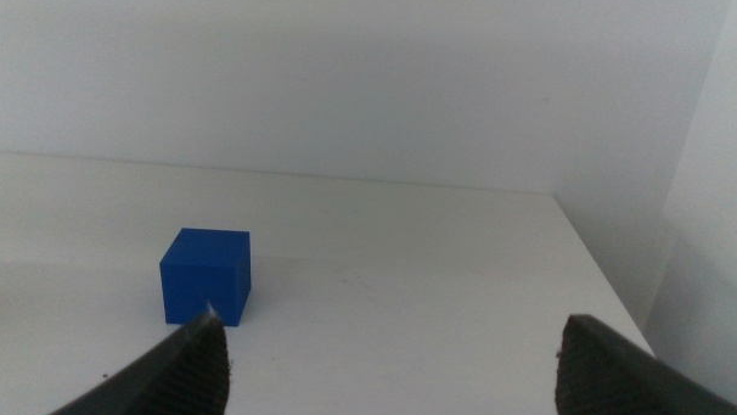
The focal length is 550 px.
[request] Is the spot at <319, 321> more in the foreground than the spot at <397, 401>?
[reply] No.
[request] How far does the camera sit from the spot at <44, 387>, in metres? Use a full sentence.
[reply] The estimated depth of the spot at <44, 387> from the camera is 0.326 meters.
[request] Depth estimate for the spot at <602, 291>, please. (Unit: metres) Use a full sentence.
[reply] The spot at <602, 291> has a depth from the camera of 0.473 meters.
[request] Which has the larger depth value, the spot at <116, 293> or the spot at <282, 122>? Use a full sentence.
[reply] Between the spot at <116, 293> and the spot at <282, 122>, the more distant from the lens is the spot at <282, 122>.
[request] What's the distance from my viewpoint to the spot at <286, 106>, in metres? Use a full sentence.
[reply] The spot at <286, 106> appears at a camera distance of 0.622 meters.
